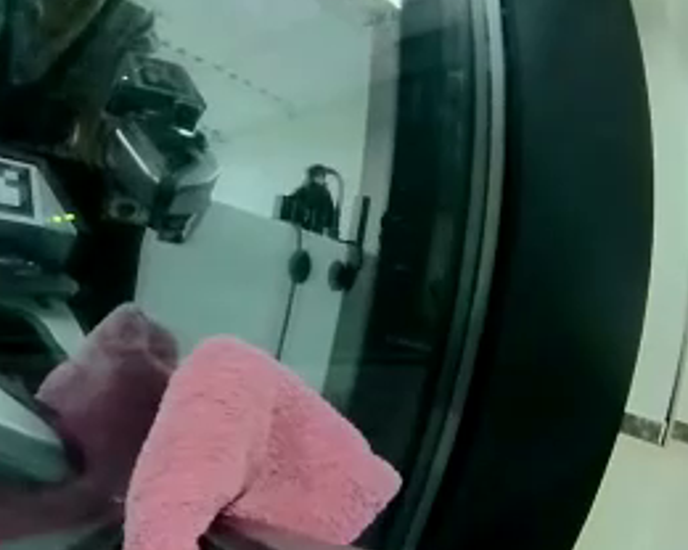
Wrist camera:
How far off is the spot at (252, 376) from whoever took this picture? Approx. 10.5 centimeters.
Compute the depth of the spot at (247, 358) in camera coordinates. Approx. 10.6 centimeters.
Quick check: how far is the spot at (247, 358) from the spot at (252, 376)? Approx. 0.5 centimeters.
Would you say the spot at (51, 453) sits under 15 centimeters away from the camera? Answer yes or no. Yes.
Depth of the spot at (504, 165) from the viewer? Approx. 29.2 centimeters.
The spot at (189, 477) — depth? Approx. 8.3 centimeters.
